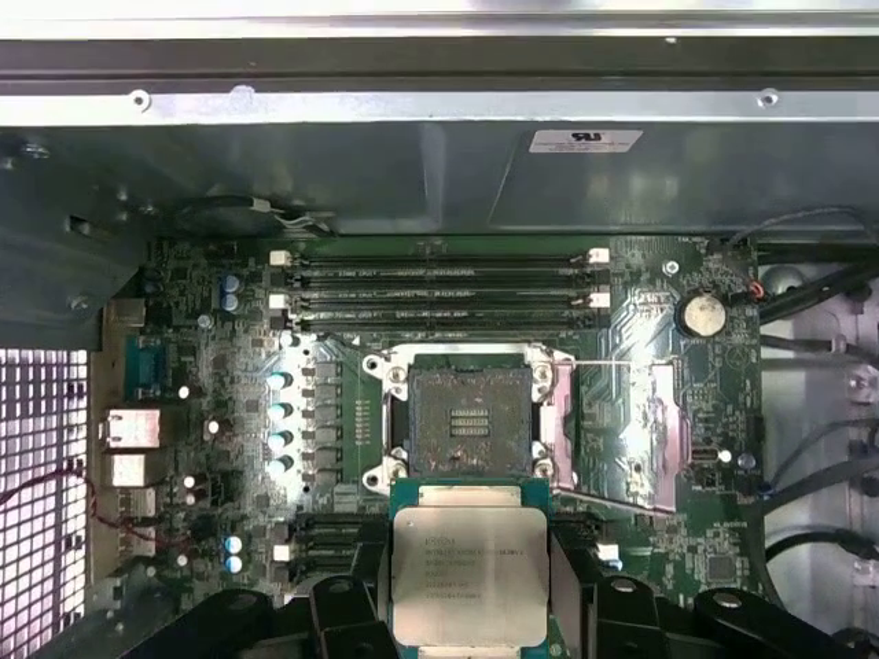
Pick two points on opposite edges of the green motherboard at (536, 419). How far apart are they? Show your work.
Actual size ≈ 27.9 cm
Edges: (187, 421), (760, 418)
Size in pixels = √((760 − 187)² + (421 − 418)²) = 573 px
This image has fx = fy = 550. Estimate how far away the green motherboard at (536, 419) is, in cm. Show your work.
Distance = focal length × actual size / size in pixels = 550 × 27.9 / 573 = 26.8 cm
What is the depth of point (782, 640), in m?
0.093
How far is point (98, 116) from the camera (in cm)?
11.9
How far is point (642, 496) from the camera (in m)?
0.264
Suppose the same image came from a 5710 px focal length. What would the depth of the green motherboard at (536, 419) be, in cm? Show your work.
Distance = focal length × actual size / size in pixels = 5710 × 27.9 / 573 = 278.0 cm
